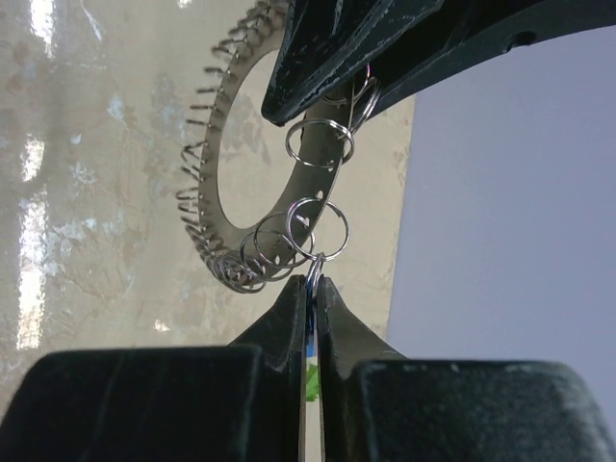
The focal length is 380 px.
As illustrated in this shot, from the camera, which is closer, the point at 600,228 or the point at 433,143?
the point at 600,228

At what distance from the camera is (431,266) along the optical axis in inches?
29.22

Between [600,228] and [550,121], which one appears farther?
[550,121]

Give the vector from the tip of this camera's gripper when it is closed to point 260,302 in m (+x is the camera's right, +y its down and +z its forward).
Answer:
(-0.075, 0.073, 0.377)

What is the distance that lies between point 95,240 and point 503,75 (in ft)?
2.217

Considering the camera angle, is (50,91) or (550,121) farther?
(550,121)

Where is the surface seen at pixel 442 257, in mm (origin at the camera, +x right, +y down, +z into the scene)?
(243, 40, 727)

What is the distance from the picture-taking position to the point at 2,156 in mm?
300

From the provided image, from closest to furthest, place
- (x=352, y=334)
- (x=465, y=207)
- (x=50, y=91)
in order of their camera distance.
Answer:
1. (x=352, y=334)
2. (x=50, y=91)
3. (x=465, y=207)

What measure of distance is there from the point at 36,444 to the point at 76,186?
0.374m

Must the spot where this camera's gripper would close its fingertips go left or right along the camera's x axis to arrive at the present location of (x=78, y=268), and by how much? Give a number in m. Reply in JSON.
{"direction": "left", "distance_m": 0.221}

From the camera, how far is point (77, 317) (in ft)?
1.170

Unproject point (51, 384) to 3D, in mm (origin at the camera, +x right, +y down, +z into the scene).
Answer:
(-23, 13, 32)

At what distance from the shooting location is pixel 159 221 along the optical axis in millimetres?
403

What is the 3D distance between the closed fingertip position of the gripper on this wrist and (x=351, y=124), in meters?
0.061

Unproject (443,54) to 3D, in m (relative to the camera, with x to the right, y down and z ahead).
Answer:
(0.040, -0.057, 0.118)

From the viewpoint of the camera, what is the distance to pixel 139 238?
390 mm

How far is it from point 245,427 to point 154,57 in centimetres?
42.3

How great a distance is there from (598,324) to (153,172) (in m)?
0.657

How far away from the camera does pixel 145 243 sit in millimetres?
396

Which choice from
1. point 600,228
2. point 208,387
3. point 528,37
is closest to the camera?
point 208,387

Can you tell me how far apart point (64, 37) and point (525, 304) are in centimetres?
71.0

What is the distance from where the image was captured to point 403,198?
0.776m

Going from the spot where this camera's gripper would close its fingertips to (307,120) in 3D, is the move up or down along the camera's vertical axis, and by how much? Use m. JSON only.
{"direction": "up", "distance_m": 0.061}

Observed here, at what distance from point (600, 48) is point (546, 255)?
32.3 cm

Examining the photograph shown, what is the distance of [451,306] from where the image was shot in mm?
717

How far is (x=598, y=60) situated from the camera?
0.568 m
